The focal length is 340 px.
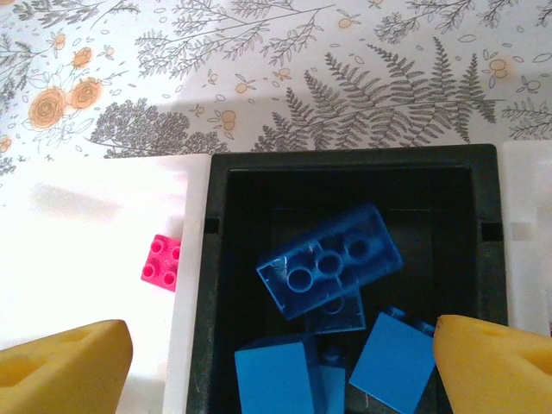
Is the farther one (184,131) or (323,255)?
(184,131)

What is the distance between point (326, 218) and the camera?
0.697ft

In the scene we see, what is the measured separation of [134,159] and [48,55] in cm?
23.8

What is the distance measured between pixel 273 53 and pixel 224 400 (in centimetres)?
22.9

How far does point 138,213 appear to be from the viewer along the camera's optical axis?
246 millimetres

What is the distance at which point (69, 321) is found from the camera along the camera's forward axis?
21.3cm

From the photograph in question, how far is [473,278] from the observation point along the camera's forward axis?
0.124 metres

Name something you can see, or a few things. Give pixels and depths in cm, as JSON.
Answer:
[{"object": "long blue brick", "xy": [329, 266], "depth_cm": 16.6}]

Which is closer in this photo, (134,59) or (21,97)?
(134,59)

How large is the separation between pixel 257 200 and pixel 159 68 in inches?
6.92

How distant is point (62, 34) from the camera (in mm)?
316

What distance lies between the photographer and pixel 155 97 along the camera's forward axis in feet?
0.896

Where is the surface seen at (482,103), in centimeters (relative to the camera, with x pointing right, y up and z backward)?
(12.8, 6.5, -21.0)

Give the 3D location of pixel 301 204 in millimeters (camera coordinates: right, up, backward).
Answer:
(14, 1, -204)

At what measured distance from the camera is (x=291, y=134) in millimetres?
237

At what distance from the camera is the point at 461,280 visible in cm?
14.1

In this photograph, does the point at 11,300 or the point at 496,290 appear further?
the point at 11,300

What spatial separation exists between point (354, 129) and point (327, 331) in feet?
0.426
